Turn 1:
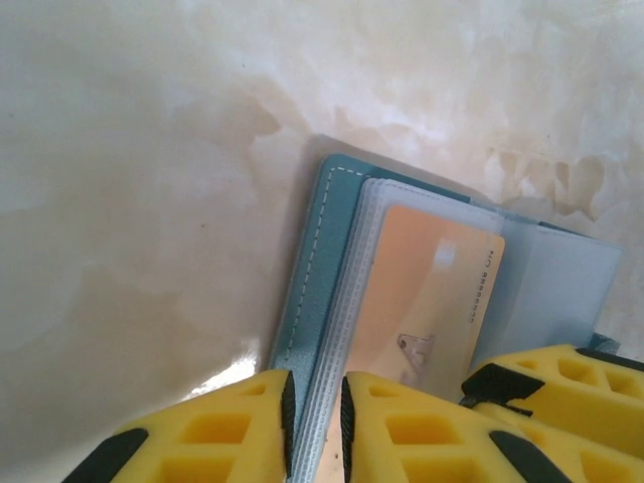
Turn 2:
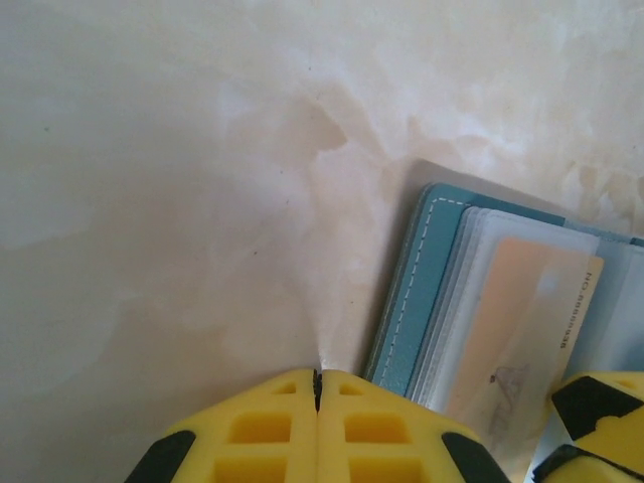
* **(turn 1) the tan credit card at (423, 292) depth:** 0.116 m
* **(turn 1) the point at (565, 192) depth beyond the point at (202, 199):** 0.074 m
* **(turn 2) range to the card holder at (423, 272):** 0.090 m
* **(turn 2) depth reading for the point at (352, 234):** 0.088 m
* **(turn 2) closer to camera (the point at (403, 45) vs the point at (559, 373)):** the point at (403, 45)
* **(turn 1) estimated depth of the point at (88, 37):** 0.072 m
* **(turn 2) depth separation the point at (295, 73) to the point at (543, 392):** 0.049 m
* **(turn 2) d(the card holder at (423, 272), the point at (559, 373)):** 0.072 m
